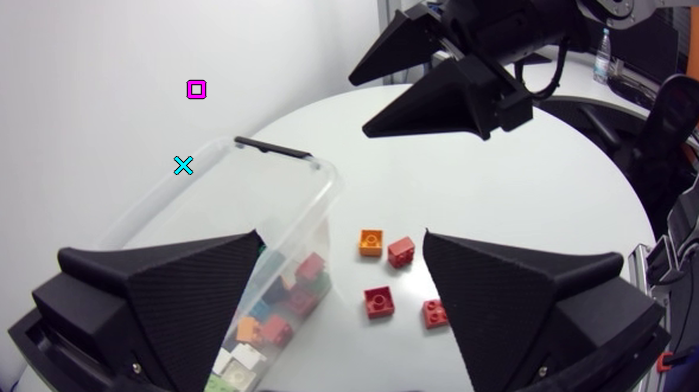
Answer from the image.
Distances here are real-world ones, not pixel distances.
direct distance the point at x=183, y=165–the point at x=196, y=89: 32.7 cm
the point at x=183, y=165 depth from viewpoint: 26.7 cm
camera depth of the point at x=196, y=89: 48.6 cm
